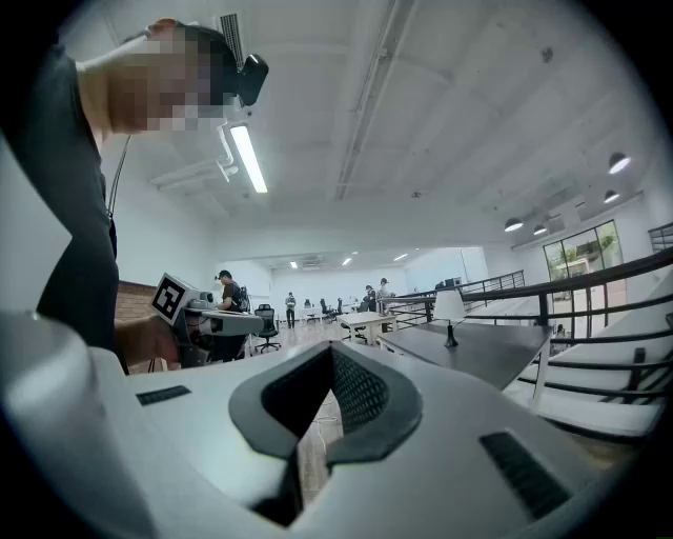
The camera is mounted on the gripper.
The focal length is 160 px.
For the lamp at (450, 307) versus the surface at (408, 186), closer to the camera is the lamp at (450, 307).
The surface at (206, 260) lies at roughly 2.7 metres from the camera.
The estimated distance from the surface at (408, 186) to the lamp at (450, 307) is 3.8 metres.
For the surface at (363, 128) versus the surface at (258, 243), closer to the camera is the surface at (363, 128).
